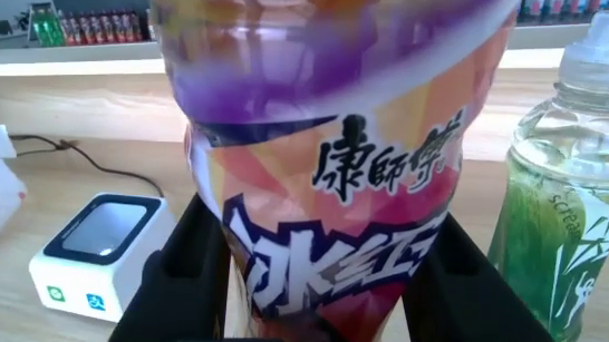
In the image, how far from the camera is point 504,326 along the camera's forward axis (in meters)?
0.072

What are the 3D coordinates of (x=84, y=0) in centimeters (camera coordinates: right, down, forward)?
(-131.9, -102.2, 210.9)

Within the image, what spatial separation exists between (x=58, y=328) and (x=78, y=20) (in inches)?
85.63

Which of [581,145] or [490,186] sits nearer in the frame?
[581,145]

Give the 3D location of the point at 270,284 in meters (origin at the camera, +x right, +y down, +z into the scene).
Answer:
(-0.008, 0.025, 0.079)

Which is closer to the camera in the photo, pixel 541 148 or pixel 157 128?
pixel 541 148

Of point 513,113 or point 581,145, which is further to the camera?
point 513,113

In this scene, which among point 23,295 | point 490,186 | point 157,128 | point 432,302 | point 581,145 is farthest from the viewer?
point 157,128

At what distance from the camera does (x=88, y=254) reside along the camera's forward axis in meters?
0.272

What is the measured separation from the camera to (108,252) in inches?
10.88

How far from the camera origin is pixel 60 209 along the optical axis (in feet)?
1.387

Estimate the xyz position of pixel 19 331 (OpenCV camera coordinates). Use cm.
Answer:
(-22.8, 12.9, 27.1)

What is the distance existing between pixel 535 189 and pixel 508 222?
3.4 centimetres

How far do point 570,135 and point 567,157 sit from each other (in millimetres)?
11

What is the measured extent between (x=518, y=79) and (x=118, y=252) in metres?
0.430

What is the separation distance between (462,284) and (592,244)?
0.175 meters

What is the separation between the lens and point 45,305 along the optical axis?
289 mm

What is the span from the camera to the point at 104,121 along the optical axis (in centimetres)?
65.4

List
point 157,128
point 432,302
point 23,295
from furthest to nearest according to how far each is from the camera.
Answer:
point 157,128 > point 23,295 > point 432,302

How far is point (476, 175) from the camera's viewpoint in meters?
0.438

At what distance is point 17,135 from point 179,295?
86.0 cm

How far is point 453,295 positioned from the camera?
78 mm

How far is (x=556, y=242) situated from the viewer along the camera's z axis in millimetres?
211
